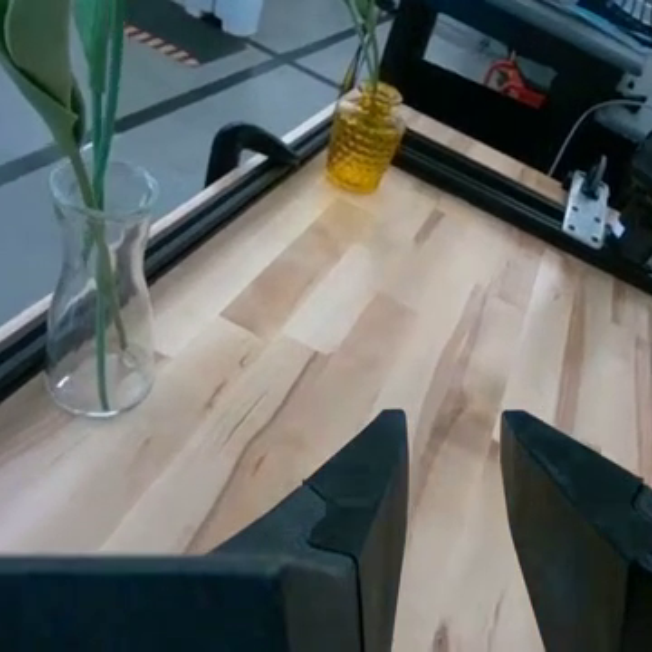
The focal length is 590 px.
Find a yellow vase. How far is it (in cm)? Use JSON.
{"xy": [368, 129], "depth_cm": 57.5}
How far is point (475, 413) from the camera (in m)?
0.44
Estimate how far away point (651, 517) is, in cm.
6.6
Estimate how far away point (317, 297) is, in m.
0.48
